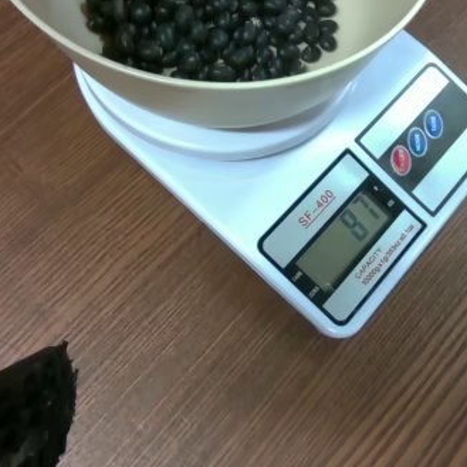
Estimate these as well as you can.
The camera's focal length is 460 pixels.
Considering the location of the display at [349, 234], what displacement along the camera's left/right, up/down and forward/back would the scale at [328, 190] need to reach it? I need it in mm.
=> Right by 10 mm / down by 21 mm / back by 2 mm.
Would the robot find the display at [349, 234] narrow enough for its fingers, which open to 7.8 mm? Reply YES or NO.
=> NO.
